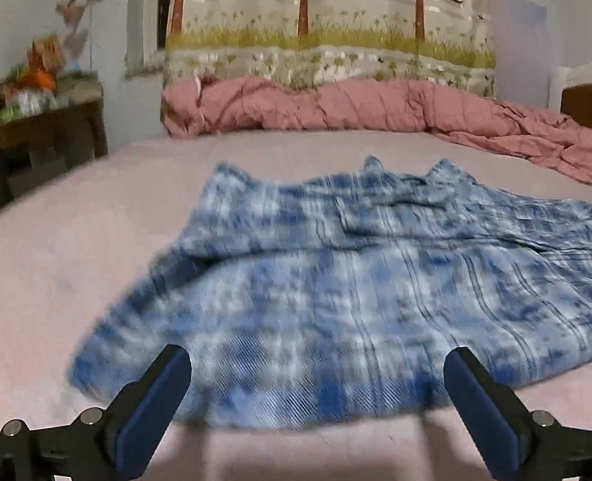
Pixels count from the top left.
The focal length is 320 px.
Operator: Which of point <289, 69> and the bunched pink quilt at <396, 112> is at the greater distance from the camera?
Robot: Point <289, 69> is farther.
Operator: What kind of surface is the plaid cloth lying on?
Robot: A pale pink, bed-like surface
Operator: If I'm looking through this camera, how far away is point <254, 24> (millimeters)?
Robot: Its depth is about 1152 mm.
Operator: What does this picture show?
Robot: A blue and white plaid garment lies spread out in front of two dark gripper fingers, with a bunched pink quilt and a patterned curtain behind it.
